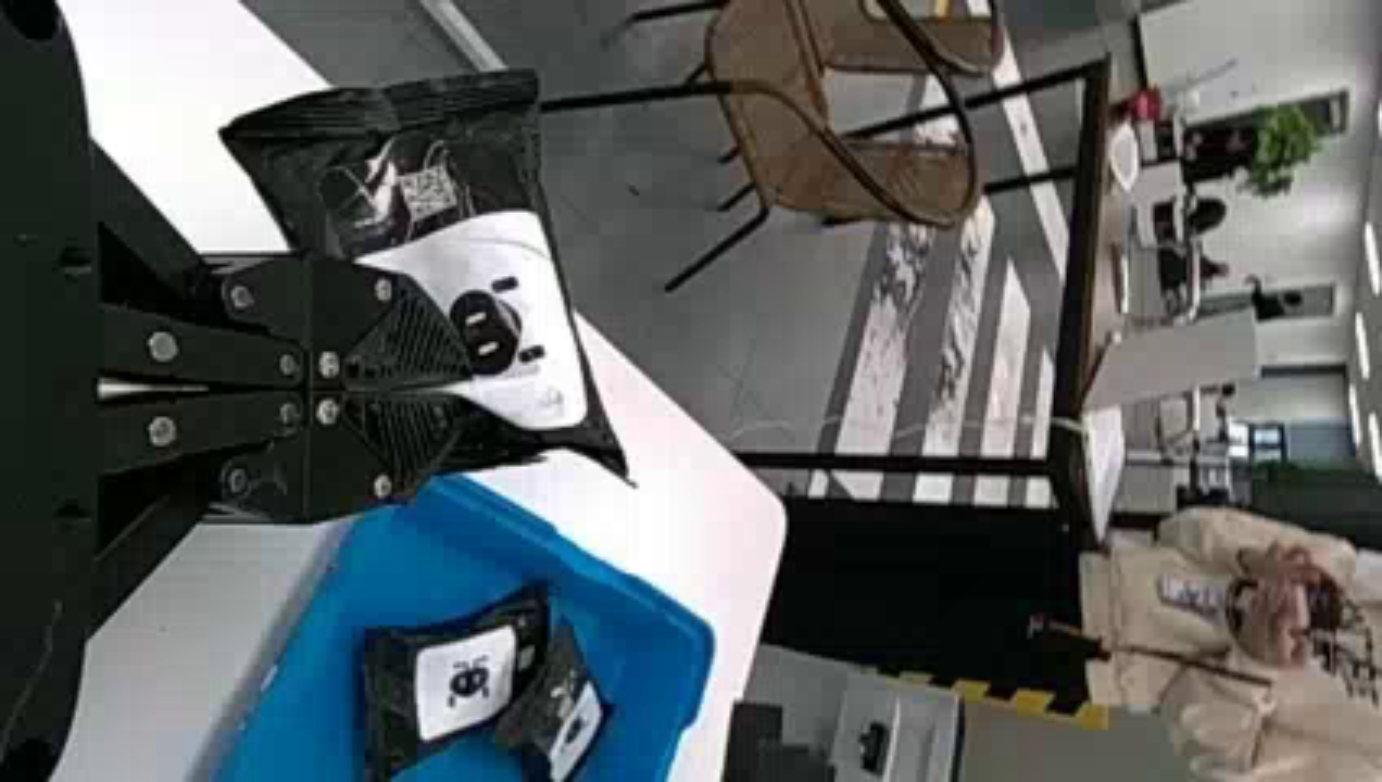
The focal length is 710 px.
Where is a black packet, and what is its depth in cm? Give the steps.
Position in the image: (448, 672)
Edges: (368, 708), (544, 660)
Apparent size = √((544 - 368)² + (708 - 660)²) = 182 px
Physical size ≈ 11.5 cm
Distance from the camera = focal length × physical size / apparent size = 710 × 11.5 / 182 = 44.9 cm
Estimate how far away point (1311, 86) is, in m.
7.787
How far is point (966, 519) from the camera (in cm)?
163.0
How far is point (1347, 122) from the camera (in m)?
7.603
